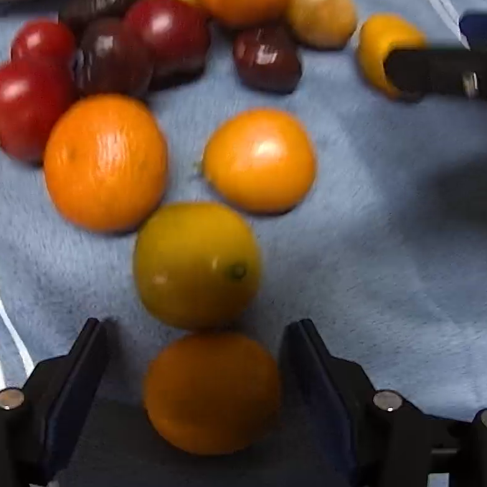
Operator: Treating the picture as a map oriented with south at the top, which is further south: the yellowish fruit at column 195, row 260 or the dark brown fruit at column 268, row 63?
(A) the yellowish fruit
(B) the dark brown fruit
Robot: B
Operator: Suppose the dark brown fruit at column 268, row 63 were placed in the yellowish fruit at column 195, row 260's spot. Would it appear larger in the camera image than it does now?
(A) yes
(B) no
Robot: A
Operator: When a scanner sweeps this picture from top to bottom, does it reach the dark brown fruit at column 268, row 63 later than the yellowish fruit at column 195, row 260?
(A) no
(B) yes
Robot: A
